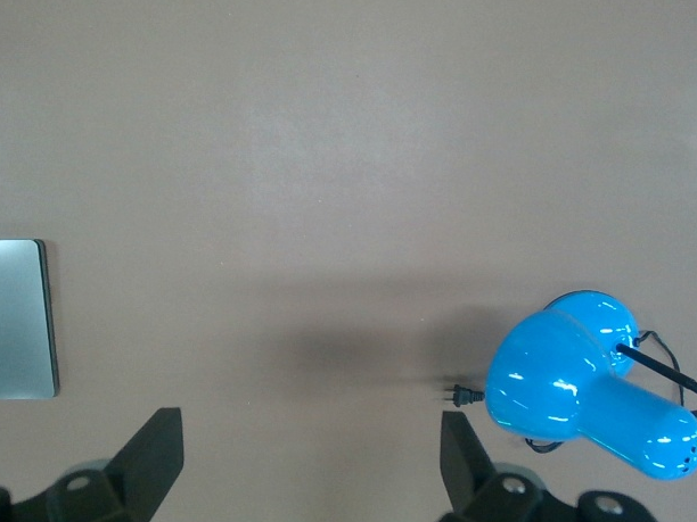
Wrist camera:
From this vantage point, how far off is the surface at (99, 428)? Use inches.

23.1 inches

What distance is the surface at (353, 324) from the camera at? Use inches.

22.5 inches

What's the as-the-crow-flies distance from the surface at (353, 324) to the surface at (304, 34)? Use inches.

14.2 inches

